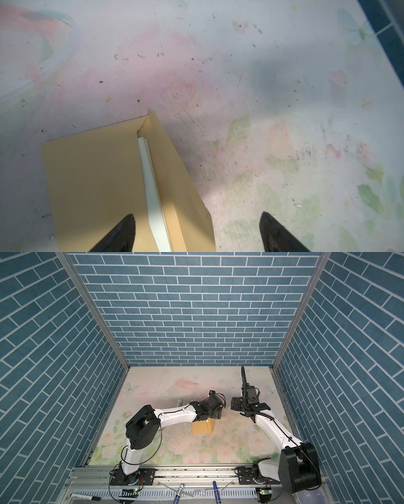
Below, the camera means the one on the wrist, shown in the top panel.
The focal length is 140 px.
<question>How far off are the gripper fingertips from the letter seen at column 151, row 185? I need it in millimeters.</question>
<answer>The fingertips are 84 mm from the letter seen at column 151, row 185.</answer>
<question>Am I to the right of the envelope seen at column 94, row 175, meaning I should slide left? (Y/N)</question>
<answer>Y.</answer>
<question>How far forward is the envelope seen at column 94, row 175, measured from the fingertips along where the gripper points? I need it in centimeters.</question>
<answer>Roughly 6.0 cm.</answer>
